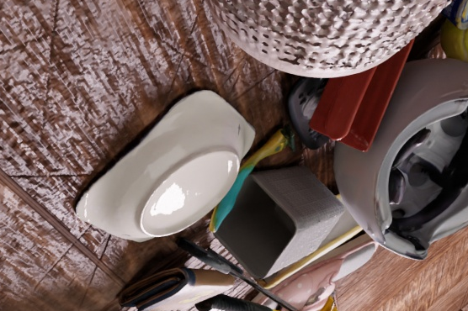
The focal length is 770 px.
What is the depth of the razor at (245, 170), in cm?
78.0
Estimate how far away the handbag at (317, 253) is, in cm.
104.2
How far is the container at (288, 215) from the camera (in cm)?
85.8
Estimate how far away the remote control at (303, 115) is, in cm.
77.5
